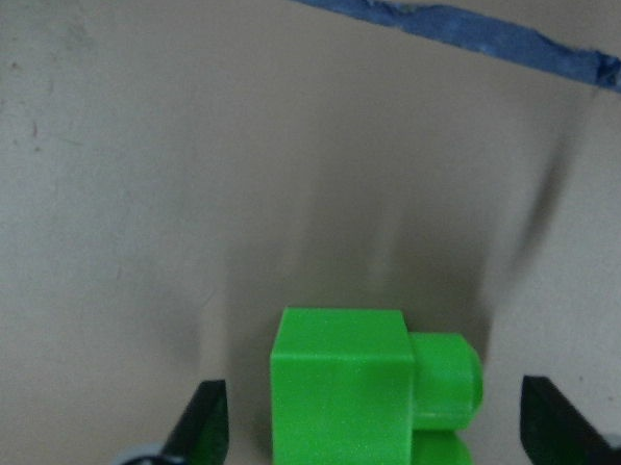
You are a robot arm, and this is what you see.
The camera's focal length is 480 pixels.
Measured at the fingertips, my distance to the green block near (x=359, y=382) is 0.038 m.
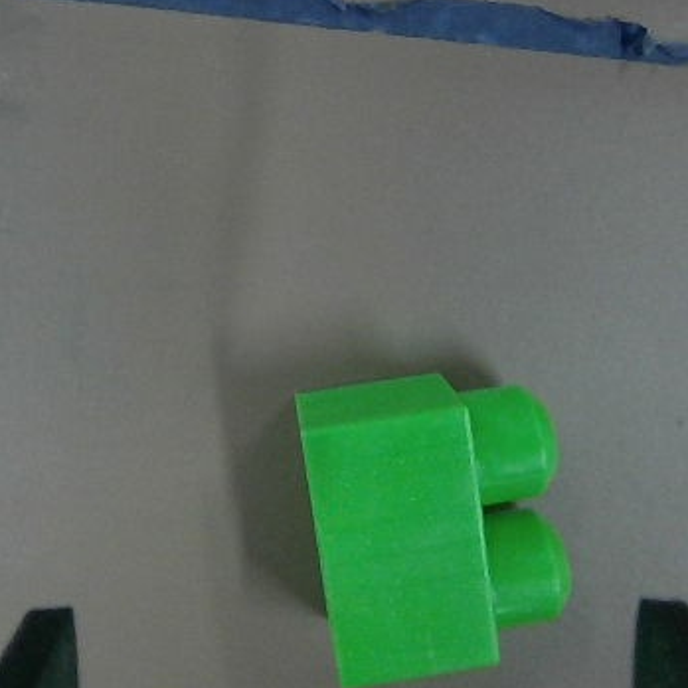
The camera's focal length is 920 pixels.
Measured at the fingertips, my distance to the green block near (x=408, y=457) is 0.049 m.
